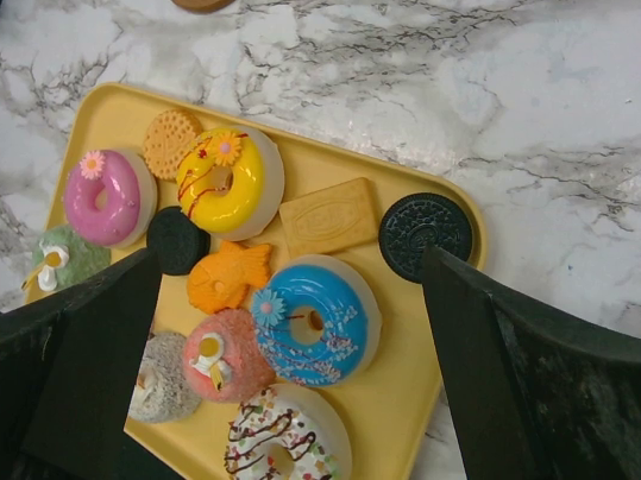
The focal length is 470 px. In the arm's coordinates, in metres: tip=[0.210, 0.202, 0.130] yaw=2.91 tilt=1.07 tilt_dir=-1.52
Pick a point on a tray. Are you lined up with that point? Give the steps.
Tray: pixel (413, 327)
Going straight down, the gripper lands at: (384, 258)
Gap right in the picture ~ 0.009 m
Gap up in the picture ~ -0.036 m
Picture right, in the arm's axes = (cos(yaw), sin(yaw)) = (cos(2.91), sin(2.91)) = (-0.973, 0.230)
Picture up, in the arm's axes = (-sin(yaw), cos(yaw)) = (-0.230, -0.973)
Move = gap right * picture right + gap up * picture up = 0.009 * (-0.973, 0.230) + (-0.036) * (-0.230, -0.973) = (0.000, 0.037) m
Goal = tip + move = (0.210, 0.202) + (0.000, 0.037) = (0.210, 0.239) m
Distance to move = sqrt(0.000**2 + 0.037**2) = 0.037 m
Lined up (within 0.02 m)? 0.037 >= 0.02, so no
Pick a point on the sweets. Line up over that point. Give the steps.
Sweets: pixel (309, 322)
Going straight down, the gripper lands at: (384, 258)
Gap right in the picture ~ -0.043 m
Gap up in the picture ~ -0.034 m
Picture right, in the arm's axes = (cos(yaw), sin(yaw)) = (cos(2.91), sin(2.91)) = (-0.973, 0.230)
Picture up, in the arm's axes = (-sin(yaw), cos(yaw)) = (-0.230, -0.973)
Move = gap right * picture right + gap up * picture up = -0.043 * (-0.973, 0.230) + (-0.034) * (-0.230, -0.973) = (0.050, 0.023) m
Goal = tip + move = (0.210, 0.202) + (0.050, 0.023) = (0.260, 0.225) m
Distance to move = sqrt(0.050**2 + 0.023**2) = 0.055 m
Lined up before moving (within 0.02 m)? 0.055 >= 0.02, so no
